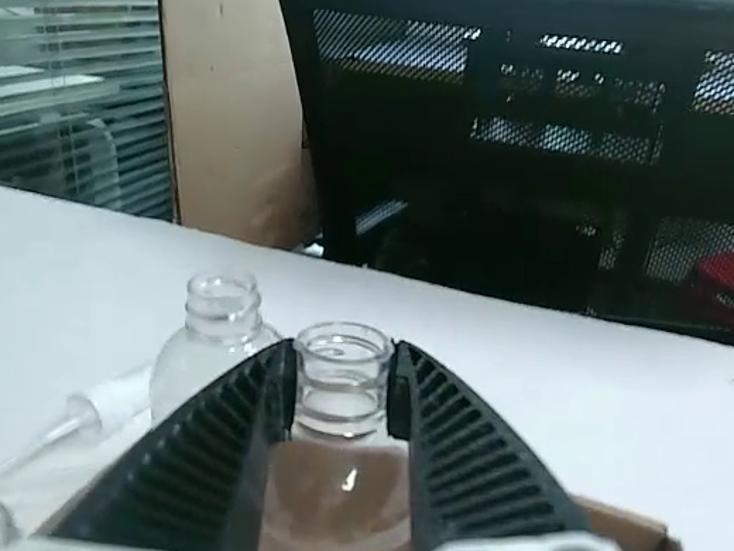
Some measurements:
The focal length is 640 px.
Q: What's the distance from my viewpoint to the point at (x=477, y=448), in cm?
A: The depth is 10.2 cm.
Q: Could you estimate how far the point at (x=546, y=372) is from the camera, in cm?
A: 36.4 cm from the camera.
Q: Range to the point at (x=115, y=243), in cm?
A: The depth is 46.5 cm.
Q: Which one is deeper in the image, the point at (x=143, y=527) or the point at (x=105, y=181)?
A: That would be the point at (x=105, y=181).
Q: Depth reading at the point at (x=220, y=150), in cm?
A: It's 96.8 cm away.
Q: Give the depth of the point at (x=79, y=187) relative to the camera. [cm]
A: Around 90.2 cm.
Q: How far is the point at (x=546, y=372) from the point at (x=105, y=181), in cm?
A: I'd say 77.8 cm.
